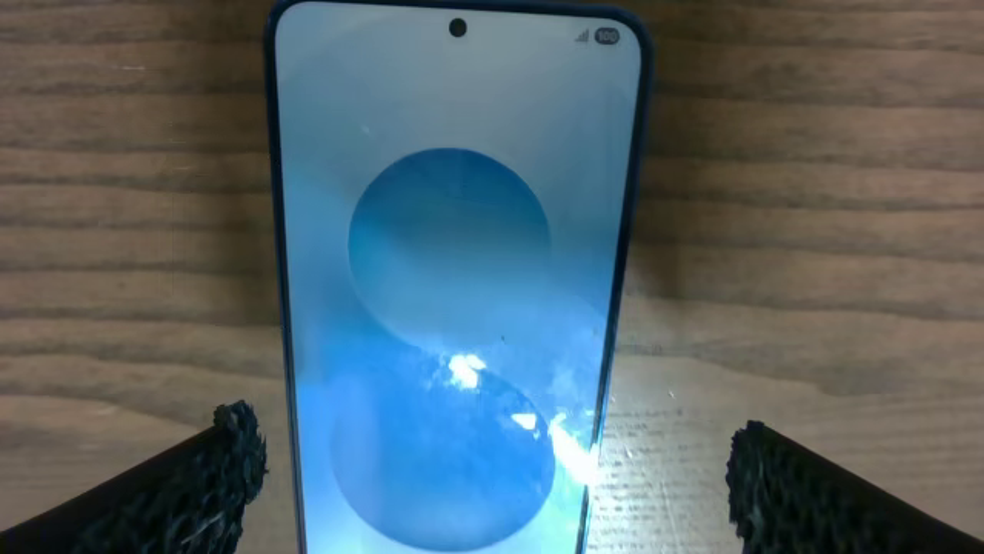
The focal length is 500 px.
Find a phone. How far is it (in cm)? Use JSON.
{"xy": [458, 106], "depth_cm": 9.6}
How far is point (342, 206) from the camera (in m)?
0.10
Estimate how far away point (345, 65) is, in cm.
9.4
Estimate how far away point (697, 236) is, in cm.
11.3
